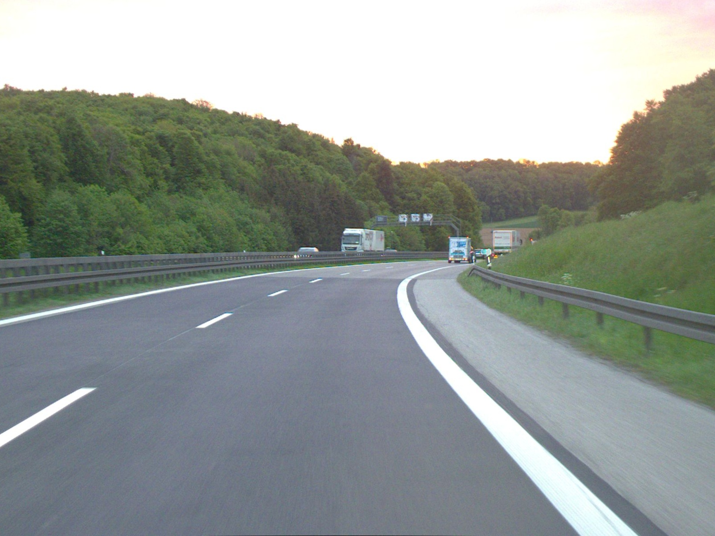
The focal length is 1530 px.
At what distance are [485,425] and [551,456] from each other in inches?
74.6

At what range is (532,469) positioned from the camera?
34.5ft

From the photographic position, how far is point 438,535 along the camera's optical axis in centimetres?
806

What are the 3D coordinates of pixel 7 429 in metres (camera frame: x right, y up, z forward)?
(-2.88, -1.32, 12.57)

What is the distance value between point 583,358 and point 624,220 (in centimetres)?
4290

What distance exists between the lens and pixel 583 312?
28.3 m

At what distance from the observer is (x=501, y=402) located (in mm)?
14988

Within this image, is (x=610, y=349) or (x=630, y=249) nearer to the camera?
(x=610, y=349)

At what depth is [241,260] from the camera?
2835 inches

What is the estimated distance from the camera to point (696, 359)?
18.8 metres

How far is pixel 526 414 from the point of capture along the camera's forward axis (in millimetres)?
13889

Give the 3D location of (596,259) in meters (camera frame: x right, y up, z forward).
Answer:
(8.04, 0.29, 51.65)

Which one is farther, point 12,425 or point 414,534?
point 12,425

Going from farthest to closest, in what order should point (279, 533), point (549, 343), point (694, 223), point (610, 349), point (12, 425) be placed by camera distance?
point (694, 223) → point (549, 343) → point (610, 349) → point (12, 425) → point (279, 533)

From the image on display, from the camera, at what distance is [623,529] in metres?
8.27

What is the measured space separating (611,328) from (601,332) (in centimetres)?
17

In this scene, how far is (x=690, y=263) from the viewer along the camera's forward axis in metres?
35.3

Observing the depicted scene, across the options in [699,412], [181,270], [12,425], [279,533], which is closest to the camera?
[279,533]

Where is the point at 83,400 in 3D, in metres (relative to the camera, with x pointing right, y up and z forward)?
(-2.64, -1.27, 14.72)

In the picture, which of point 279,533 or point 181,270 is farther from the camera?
point 181,270

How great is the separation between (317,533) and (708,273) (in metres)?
26.8

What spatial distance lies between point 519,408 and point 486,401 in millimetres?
589

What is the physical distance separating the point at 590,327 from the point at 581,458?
14.7m
